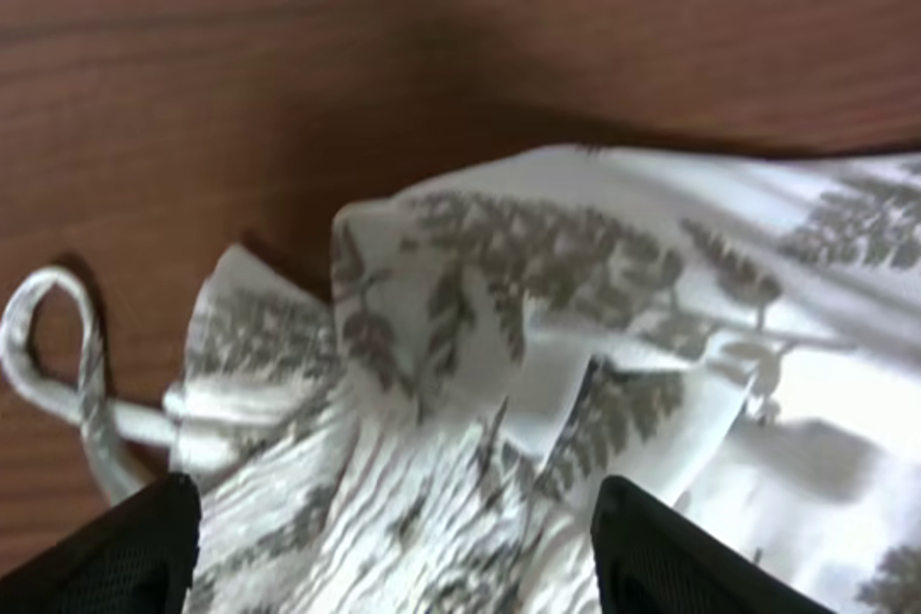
Does the fabric at (635, 314) lie to the right of the gripper in the frame? Answer yes or no. Yes
To get the fabric at (635, 314) over to the thin strap at (104, 417), would it have to go right or left in the image? Left
Which way does the fabric at (635, 314) have to go in the picture to reach the thin strap at (104, 417)? Up or down? Down
